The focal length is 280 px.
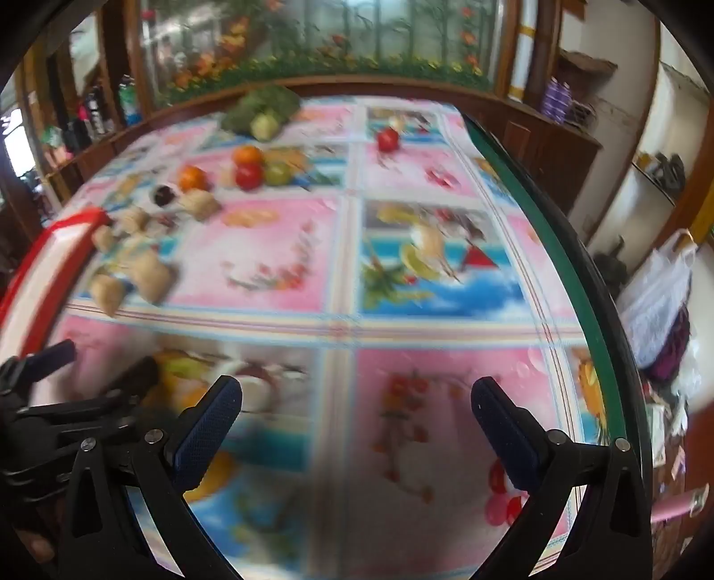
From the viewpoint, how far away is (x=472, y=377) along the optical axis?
13.8 cm

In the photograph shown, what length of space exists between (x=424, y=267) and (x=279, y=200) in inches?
5.75

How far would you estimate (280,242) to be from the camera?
0.20m

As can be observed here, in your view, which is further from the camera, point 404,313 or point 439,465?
point 404,313

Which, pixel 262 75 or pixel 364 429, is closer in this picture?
pixel 364 429

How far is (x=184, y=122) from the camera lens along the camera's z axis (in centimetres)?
44.1

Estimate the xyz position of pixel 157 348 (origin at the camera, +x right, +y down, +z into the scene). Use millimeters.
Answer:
(-130, 34, 145)

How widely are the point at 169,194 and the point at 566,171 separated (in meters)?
1.51

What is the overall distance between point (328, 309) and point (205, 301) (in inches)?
3.38

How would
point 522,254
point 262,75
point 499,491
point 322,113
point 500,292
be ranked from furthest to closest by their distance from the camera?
1. point 262,75
2. point 322,113
3. point 522,254
4. point 500,292
5. point 499,491

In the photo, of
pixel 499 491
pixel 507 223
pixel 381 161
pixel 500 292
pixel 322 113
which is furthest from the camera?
pixel 322 113

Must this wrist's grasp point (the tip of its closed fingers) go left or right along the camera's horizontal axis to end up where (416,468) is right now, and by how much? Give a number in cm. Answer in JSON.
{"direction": "right", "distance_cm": 2.8}

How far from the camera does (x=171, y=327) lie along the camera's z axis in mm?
155

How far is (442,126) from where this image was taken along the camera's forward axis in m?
0.37

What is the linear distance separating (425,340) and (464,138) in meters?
0.38

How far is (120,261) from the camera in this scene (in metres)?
0.20

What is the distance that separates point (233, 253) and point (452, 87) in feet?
4.02

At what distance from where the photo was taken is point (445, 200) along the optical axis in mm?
242

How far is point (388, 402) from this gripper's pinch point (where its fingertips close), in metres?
0.02

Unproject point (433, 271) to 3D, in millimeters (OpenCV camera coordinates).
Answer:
(55, -19, 186)

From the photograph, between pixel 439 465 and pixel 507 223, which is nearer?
pixel 439 465

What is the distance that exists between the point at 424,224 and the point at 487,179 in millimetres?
142

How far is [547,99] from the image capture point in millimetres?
757

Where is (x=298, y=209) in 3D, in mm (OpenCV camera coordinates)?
(-49, -77, 228)

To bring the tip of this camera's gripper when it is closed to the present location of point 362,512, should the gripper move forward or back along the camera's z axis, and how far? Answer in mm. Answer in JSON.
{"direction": "back", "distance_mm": 33}

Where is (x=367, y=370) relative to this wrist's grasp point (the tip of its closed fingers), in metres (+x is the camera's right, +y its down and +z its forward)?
(0.005, 0.002, 0.013)

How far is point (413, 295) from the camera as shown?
17.3 centimetres
